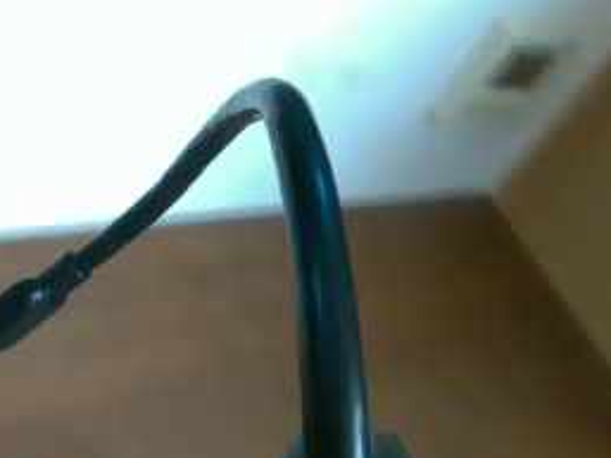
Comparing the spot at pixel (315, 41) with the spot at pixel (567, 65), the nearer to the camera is the spot at pixel (315, 41).
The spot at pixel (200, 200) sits 709mm from the camera.
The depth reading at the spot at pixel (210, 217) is 736mm.
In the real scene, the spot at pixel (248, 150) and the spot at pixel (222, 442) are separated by 245mm, point to point.
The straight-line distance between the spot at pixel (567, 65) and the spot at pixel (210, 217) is 416mm.
